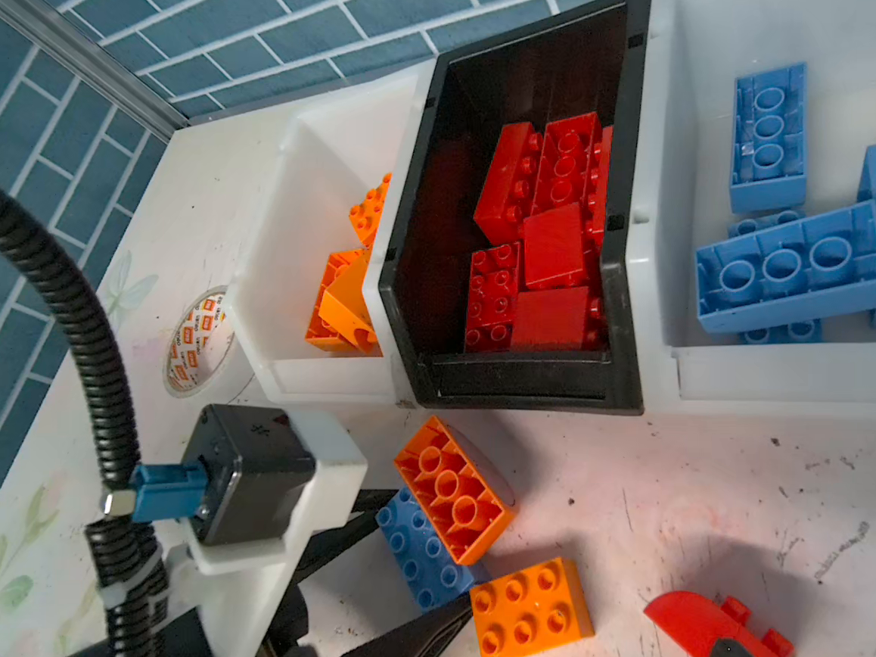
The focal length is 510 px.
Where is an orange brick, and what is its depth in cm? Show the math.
Position in the image: (531, 615)
Endpoints: (475, 628), (583, 594)
Size in pixels = sqrt((583 - 475)^2 + (628 - 594)^2) = 113 px
Actual size ≈ 5.1 cm
Distance from the camera = focal length * actual size / size in pixels = 510 * 5.1 / 113 = 23.0 cm
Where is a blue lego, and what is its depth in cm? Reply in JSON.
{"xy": [768, 117], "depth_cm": 24.6}
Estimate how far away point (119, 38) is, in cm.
56.4
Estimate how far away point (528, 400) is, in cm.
24.5
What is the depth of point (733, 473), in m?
0.227
